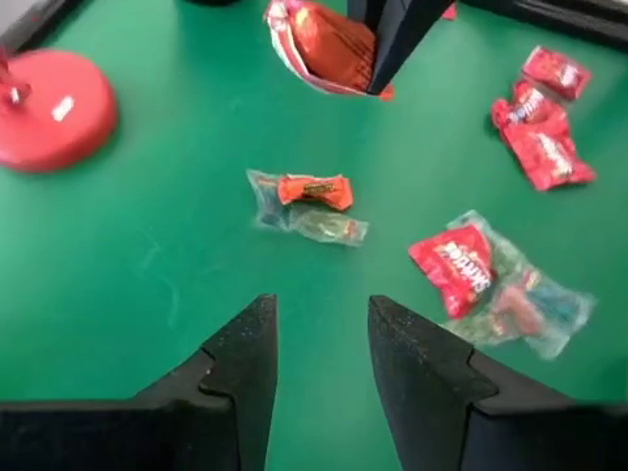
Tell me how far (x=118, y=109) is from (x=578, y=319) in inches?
20.44

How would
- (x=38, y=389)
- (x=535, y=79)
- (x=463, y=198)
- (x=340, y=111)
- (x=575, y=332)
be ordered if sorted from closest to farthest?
(x=38, y=389) → (x=575, y=332) → (x=463, y=198) → (x=340, y=111) → (x=535, y=79)

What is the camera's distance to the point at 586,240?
1.466ft

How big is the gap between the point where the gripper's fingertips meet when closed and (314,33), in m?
0.12

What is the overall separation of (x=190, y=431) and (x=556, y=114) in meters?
0.57

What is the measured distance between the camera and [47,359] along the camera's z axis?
34.6 centimetres

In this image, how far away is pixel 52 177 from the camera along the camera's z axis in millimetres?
421

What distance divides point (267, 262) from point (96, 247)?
16.5 centimetres

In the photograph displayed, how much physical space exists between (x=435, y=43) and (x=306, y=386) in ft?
1.49

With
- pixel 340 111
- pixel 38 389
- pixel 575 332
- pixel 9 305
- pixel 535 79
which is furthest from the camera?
pixel 535 79

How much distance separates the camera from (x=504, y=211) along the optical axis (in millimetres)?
453

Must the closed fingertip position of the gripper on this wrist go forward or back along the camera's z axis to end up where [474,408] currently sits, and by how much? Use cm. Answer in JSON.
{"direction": "back", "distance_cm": 5.0}

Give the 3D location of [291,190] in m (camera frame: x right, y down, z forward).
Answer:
(-0.023, -0.044, 0.416)

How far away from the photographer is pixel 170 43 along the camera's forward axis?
51.5 cm

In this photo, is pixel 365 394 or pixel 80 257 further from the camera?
pixel 80 257

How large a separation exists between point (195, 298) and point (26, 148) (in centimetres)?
23.1

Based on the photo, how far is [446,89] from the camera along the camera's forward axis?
0.52m

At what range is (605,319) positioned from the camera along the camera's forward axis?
0.41 metres

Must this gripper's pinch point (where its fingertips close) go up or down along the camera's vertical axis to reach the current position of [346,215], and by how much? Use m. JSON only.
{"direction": "up", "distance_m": 0.040}

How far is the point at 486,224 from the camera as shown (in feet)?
1.44

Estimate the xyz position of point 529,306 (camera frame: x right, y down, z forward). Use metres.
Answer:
(0.196, 0.065, 0.399)

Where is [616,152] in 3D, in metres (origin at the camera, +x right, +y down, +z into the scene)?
(0.343, -0.094, 0.502)

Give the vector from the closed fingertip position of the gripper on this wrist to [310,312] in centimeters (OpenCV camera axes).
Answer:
(-0.7, 5.0, 27.7)

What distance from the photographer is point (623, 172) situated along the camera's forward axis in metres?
0.49

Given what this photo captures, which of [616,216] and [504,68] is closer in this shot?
[616,216]

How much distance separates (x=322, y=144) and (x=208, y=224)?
0.15 m

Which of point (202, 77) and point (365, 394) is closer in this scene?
point (365, 394)
